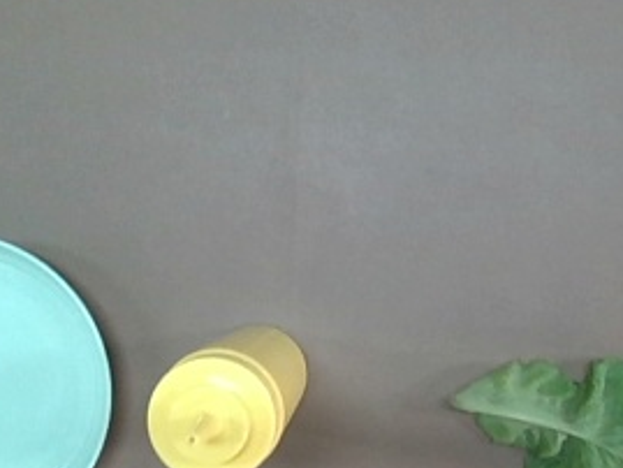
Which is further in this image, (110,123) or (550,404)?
(110,123)

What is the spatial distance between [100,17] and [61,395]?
24.2 centimetres

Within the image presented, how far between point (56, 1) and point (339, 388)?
0.998 ft

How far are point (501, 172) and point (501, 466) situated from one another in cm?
19.1

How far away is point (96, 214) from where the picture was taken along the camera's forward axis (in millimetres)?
596

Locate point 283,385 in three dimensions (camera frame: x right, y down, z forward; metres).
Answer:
(-0.015, 0.085, 0.497)

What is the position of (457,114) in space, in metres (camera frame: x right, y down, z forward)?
(0.094, -0.075, 0.577)

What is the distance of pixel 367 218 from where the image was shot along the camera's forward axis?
0.580 m

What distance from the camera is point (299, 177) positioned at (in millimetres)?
585

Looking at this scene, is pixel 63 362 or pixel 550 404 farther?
pixel 63 362

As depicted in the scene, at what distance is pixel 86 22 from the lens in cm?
59.9

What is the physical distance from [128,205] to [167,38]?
10.8cm

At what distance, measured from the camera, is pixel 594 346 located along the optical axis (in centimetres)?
56.5

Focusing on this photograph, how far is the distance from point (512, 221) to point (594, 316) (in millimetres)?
81

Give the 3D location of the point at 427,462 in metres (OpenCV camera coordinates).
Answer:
(0.076, 0.150, 0.573)

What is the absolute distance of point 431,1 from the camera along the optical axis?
22.82 inches

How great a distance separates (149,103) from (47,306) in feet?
0.477

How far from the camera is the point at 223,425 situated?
413mm

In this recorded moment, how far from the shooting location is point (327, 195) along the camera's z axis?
0.583m

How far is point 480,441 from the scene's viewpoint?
57.0 centimetres
